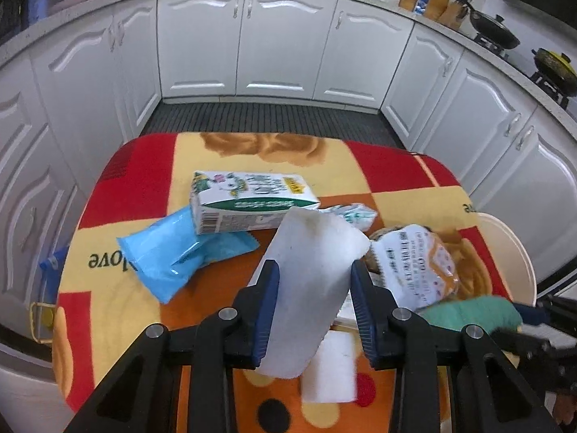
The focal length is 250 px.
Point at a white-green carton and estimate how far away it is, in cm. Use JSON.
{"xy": [244, 199], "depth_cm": 20.4}
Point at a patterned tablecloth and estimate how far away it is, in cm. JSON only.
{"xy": [398, 171], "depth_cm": 37.1}
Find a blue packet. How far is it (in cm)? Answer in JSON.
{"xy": [171, 256], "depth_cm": 18.7}
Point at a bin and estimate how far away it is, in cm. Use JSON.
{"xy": [507, 252], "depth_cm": 47.0}
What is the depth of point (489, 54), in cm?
62.5
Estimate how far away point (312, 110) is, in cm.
140.8
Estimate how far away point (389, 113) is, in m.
1.430
